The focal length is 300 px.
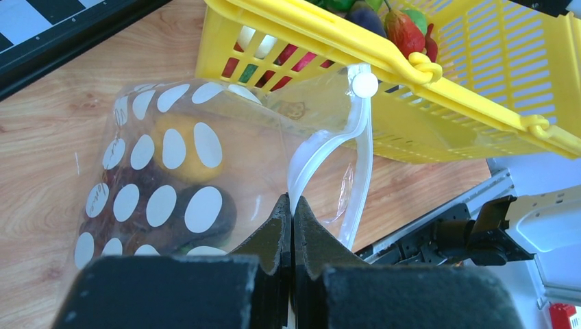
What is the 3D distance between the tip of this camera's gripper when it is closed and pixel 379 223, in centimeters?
35.4

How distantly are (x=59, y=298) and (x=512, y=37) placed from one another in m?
0.63

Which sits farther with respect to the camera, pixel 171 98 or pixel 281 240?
pixel 171 98

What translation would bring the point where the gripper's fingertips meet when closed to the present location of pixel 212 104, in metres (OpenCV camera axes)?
(-0.054, -0.059, 0.046)

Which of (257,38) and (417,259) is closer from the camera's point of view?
(257,38)

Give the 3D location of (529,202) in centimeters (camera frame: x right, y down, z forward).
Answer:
(30.8, 4.6, 38.6)

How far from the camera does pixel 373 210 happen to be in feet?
1.53

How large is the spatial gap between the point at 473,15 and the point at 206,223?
52.9 cm

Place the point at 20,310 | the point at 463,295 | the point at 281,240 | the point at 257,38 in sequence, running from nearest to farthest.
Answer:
1. the point at 463,295
2. the point at 281,240
3. the point at 257,38
4. the point at 20,310

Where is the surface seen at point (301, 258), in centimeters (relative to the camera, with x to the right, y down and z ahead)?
(0.1, 2.3, 7.5)

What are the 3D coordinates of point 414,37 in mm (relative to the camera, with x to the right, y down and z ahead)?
(151, -166, 373)

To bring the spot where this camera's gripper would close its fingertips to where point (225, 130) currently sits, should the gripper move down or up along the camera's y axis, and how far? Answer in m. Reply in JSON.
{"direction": "up", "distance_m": 0.041}

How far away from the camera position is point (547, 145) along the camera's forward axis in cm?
28.3

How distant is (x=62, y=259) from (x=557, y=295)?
91.5cm

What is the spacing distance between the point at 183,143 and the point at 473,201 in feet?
1.99

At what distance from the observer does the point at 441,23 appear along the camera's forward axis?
1.709ft

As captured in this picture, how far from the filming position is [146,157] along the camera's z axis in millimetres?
206

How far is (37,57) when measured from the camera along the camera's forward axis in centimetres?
26.4

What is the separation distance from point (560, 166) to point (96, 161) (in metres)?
0.82

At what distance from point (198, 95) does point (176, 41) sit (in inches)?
8.24

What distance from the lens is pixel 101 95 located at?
31.3 cm

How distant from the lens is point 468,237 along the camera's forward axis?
45.1cm

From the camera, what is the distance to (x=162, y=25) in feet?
1.17

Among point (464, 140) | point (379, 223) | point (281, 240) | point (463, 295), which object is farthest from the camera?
point (379, 223)

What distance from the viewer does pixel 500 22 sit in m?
0.43

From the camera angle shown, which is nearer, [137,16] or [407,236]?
[137,16]

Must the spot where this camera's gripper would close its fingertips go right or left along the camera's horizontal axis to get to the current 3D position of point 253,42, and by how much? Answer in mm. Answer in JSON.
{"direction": "left", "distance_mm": 27}
